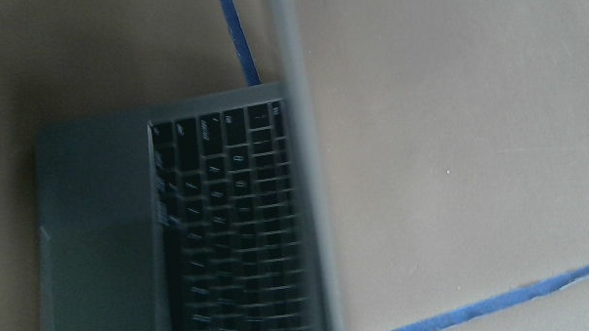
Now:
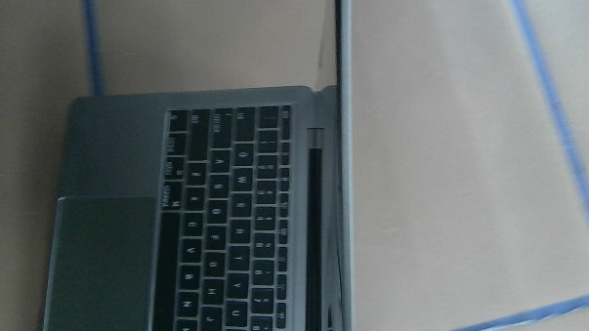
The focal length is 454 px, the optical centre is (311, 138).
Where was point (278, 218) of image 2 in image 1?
moved
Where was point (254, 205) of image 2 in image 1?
moved
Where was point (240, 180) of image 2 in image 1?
moved
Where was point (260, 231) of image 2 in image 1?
moved
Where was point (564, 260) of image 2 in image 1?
out of view
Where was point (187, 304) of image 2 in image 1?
moved
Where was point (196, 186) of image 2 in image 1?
moved
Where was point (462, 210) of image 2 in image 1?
out of view
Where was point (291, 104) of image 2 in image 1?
moved
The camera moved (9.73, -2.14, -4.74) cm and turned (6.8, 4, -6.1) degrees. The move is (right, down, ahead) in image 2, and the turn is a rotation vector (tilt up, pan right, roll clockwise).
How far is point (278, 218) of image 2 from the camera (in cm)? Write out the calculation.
Same point in image 1: it moved, so can't triangulate
Depth ≈ 32.9 cm
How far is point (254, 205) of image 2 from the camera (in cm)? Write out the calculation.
Same point in image 1: it moved, so can't triangulate
Depth ≈ 33.2 cm
